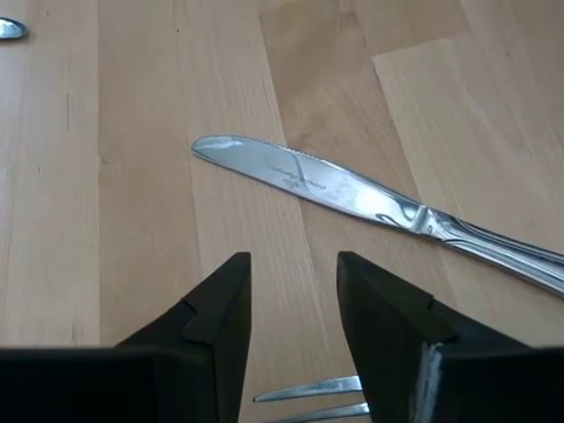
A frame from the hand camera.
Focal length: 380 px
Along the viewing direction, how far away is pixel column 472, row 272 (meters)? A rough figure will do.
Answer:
0.14 meters
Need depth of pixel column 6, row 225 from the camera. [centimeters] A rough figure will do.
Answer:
18 centimeters
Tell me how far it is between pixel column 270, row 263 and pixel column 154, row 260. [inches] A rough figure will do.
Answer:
2 inches
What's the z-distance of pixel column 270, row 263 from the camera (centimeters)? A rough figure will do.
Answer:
15 centimeters
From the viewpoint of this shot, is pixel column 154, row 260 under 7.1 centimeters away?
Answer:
No
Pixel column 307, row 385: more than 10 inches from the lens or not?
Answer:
No
